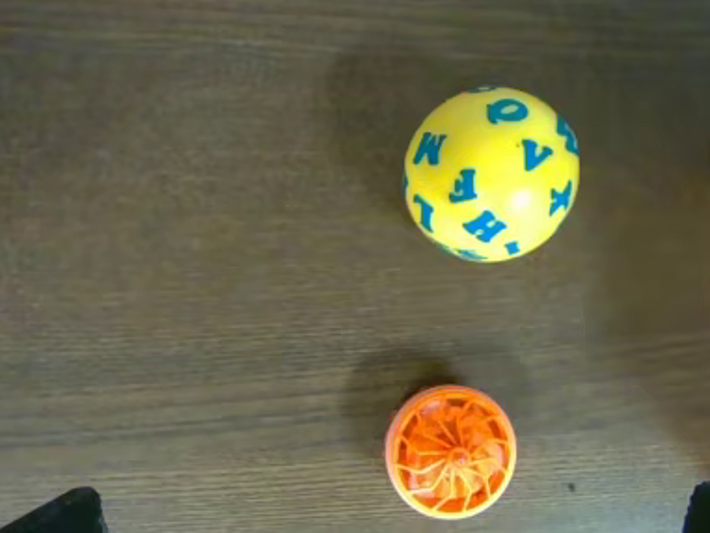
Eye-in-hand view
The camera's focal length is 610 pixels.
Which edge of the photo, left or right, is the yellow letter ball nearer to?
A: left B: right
B
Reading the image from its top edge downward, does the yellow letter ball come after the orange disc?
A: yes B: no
B
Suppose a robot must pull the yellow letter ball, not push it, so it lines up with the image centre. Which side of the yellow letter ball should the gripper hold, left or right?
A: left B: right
A
